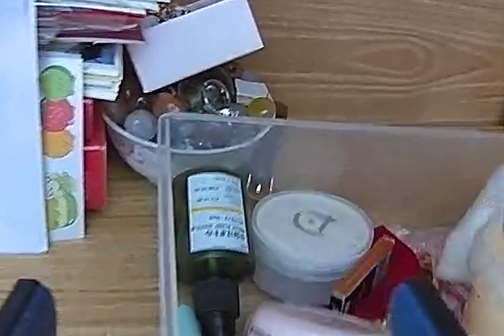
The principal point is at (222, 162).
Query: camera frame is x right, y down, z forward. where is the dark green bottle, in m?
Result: (-0.004, 0.044, 0.263)
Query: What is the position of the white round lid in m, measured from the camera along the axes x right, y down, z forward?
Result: (0.042, 0.047, 0.282)
